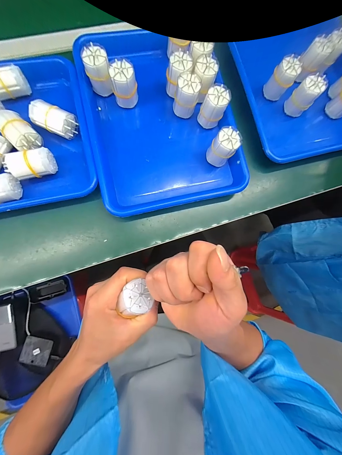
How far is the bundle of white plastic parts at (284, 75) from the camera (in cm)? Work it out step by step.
Edge pixels: (296, 56), (268, 100)
Actual span: about 9.6 cm
Span in pixels = sqrt((296 - 268)^2 + (100 - 56)^2) = 52 px
Focal length: about 180 px
Distance from the camera = focal length * actual span / span in pixels = 180 * 9.6 / 52 = 33.2 cm
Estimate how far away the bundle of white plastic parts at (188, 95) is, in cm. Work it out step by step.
Edge pixels: (191, 72), (182, 118)
Actual span: about 7.9 cm
Span in pixels = sqrt((191 - 182)^2 + (118 - 72)^2) = 47 px
Distance from the camera = focal length * actual span / span in pixels = 180 * 7.9 / 47 = 30.3 cm
